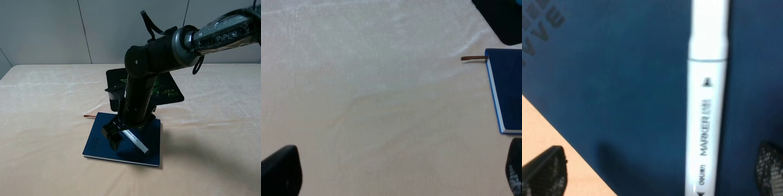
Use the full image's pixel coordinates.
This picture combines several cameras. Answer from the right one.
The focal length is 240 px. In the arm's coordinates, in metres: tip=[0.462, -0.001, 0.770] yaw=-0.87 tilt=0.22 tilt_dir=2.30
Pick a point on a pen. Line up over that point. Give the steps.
Pen: at (707, 118)
Where the gripper would land: (668, 138)
Error right in the image ≈ 0.020 m
Error up in the image ≈ 0.021 m
Image right, in the arm's axes = (cos(yaw), sin(yaw)) = (cos(-0.87), sin(-0.87)) = (0.645, -0.764)
Image up, in the arm's axes = (-sin(yaw), cos(yaw)) = (0.764, 0.645)
Move = error right · image right + error up · image up = 0.020 · (0.645, -0.764) + 0.021 · (0.764, 0.645) = (0.029, -0.002) m
New position = tip + move = (0.462, -0.001) + (0.029, -0.002) = (0.491, -0.003) m
Distance to move = √(0.029² + (-0.002)²) = 0.029 m
Lined up before moving (within 0.02 m)? 0.029 ≥ 0.02, so no
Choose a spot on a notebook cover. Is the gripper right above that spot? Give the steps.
Notebook cover: at (624, 90)
Where the gripper would land: (668, 138)
Error right in the image ≈ -0.025 m
Error up in the image ≈ 0.026 m
Image right, in the arm's axes = (cos(yaw), sin(yaw)) = (cos(-0.87), sin(-0.87)) = (0.645, -0.764)
Image up, in the arm's axes = (-sin(yaw), cos(yaw)) = (0.764, 0.645)
Move = error right · image right + error up · image up = -0.025 · (0.645, -0.764) + 0.026 · (0.764, 0.645) = (0.004, 0.036) m
New position = tip + move = (0.462, -0.001) + (0.004, 0.036) = (0.466, 0.035) m
Distance to move = √(0.004² + 0.036²) = 0.036 m
Lined up (within 0.02 m)? 0.036 ≥ 0.02, so no
